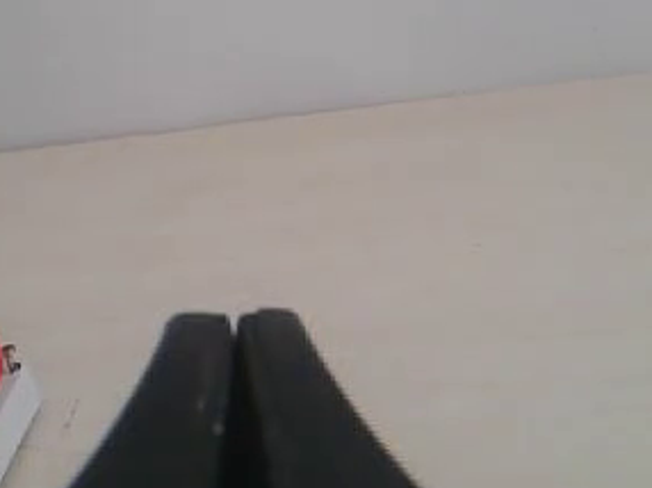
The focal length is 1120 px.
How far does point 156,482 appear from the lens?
0.280 feet

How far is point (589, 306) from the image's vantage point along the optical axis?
0.496 metres

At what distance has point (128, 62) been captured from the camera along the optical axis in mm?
675

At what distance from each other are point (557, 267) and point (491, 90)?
195mm

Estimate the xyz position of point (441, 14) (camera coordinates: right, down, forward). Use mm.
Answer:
(69, -135, 662)

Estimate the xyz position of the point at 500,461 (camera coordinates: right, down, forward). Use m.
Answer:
(0.061, 0.076, 0.423)

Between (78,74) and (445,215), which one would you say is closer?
(445,215)

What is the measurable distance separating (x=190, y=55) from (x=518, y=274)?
259mm

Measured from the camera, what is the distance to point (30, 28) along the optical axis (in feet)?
2.167

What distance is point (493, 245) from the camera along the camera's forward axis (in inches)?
21.43

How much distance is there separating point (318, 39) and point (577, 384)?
0.294 m

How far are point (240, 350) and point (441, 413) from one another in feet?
1.146

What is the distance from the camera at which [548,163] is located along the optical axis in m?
0.606

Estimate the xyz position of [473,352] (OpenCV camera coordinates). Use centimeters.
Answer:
(5.9, 4.3, 47.8)

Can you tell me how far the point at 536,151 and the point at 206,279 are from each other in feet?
0.647

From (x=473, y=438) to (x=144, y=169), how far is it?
296mm

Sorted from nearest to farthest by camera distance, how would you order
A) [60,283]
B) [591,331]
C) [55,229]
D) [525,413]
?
[525,413] < [591,331] < [60,283] < [55,229]

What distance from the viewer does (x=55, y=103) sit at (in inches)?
27.17

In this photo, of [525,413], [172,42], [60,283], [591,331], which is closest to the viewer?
[525,413]

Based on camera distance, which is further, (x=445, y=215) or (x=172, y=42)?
(x=172, y=42)

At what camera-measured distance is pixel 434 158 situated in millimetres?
626

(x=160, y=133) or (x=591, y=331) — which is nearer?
(x=591, y=331)

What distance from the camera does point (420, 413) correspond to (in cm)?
45.0
